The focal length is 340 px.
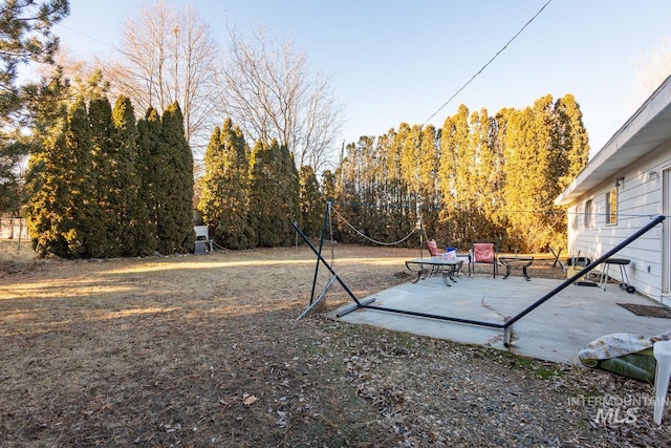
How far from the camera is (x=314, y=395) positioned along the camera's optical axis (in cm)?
232

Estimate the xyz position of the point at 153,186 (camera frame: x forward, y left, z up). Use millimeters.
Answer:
(10992, 5869, 1218)

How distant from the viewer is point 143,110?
17234 millimetres

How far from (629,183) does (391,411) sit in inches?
255

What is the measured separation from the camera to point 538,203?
12438 mm

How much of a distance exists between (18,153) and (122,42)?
14304mm

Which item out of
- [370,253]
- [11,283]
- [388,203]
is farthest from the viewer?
[388,203]

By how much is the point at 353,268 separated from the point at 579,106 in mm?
10039

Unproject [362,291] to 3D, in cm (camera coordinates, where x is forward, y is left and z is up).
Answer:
(580, -45, -114)

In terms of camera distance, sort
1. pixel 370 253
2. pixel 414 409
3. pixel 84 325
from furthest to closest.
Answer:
pixel 370 253
pixel 84 325
pixel 414 409

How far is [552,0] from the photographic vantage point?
5.52 m

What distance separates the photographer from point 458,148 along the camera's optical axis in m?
14.6

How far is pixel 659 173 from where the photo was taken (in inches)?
185

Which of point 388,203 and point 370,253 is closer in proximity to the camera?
point 370,253

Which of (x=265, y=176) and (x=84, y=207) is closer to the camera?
(x=84, y=207)

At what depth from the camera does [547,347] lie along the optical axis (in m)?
3.05

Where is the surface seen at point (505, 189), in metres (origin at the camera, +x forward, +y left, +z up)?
(13.20, -6.60, 1.34)

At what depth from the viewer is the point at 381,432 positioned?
6.25ft

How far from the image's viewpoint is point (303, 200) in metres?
18.2

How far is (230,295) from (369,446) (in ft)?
13.3

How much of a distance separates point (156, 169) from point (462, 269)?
32.2 ft

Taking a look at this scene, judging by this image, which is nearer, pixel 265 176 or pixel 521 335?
pixel 521 335

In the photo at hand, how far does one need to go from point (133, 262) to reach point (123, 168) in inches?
114
